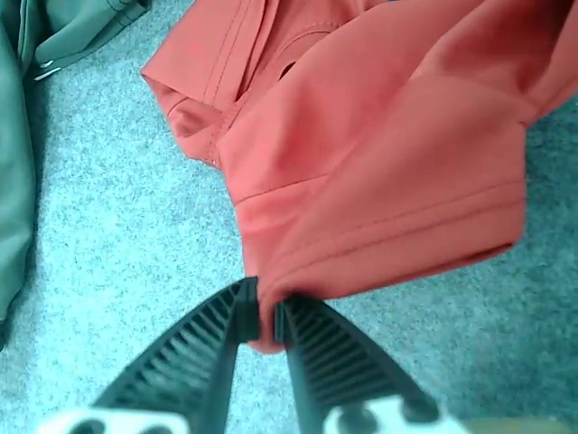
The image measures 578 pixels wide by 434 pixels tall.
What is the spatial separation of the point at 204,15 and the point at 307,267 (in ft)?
0.455

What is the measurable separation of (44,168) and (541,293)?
0.933 feet

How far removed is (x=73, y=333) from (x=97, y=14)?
189 millimetres

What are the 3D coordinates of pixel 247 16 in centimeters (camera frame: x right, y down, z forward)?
(-1.8, -9.2, 18.7)

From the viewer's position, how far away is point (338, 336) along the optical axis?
0.103 meters

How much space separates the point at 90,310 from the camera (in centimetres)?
25.2

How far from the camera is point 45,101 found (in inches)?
10.15

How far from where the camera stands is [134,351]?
245 mm

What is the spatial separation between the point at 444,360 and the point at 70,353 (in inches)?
8.69

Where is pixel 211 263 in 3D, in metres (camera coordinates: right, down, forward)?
(-0.042, 0.025, 0.227)

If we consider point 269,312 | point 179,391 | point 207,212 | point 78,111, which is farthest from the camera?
point 78,111

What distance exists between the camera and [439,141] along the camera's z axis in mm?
123

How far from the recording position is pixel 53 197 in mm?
258

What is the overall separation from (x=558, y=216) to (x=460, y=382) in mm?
86

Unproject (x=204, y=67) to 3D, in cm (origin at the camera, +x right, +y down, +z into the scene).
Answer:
(-3.9, -7.2, 19.4)

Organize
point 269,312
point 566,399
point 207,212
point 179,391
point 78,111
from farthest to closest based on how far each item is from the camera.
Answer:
point 78,111 → point 207,212 → point 566,399 → point 269,312 → point 179,391

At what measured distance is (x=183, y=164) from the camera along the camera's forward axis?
231 millimetres

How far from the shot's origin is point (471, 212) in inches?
4.77

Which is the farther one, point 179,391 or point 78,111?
point 78,111

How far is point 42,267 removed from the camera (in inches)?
10.32

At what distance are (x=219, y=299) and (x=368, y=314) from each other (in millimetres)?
106

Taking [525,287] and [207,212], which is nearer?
[525,287]

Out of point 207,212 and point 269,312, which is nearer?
point 269,312
